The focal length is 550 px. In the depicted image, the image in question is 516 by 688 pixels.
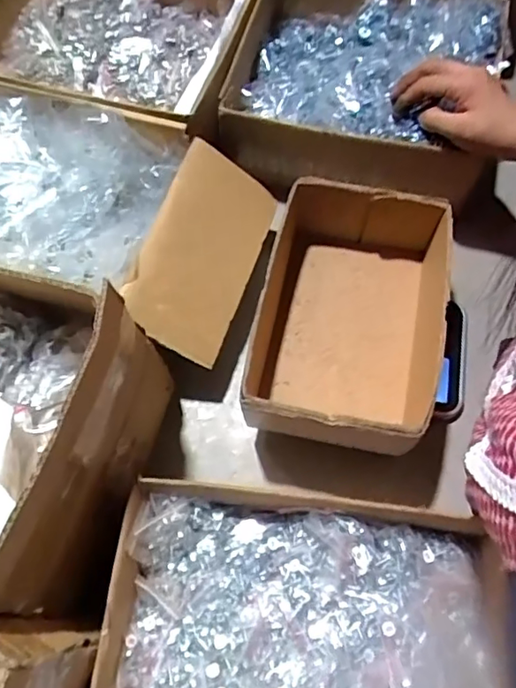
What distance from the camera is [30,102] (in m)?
0.635

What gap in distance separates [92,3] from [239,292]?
49.7 centimetres

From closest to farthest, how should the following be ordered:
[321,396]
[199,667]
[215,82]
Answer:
[199,667], [321,396], [215,82]

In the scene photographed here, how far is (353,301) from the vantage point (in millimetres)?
623

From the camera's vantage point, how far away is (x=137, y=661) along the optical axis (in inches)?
17.71

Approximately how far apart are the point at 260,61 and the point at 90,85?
0.750 ft

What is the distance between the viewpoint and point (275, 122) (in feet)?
2.042

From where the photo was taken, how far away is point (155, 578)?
477 mm

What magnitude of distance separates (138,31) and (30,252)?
1.239ft

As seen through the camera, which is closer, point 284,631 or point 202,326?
point 284,631

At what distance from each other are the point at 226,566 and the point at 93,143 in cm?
46.4

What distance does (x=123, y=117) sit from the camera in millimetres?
622

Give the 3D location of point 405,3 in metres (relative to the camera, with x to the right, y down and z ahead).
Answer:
(0.186, -0.426, 0.693)

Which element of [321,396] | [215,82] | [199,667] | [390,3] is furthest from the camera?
[390,3]

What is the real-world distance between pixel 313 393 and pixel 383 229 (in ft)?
0.648

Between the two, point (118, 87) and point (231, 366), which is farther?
point (118, 87)

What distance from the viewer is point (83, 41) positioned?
757 mm

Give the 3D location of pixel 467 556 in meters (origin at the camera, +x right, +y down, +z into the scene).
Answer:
(0.178, 0.180, 0.468)

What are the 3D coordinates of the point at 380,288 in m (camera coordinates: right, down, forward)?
(0.139, -0.063, 0.628)

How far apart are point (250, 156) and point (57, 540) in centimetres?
48.3

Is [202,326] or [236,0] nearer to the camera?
[202,326]

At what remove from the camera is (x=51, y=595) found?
1.426 feet

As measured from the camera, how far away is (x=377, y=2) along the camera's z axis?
0.705m
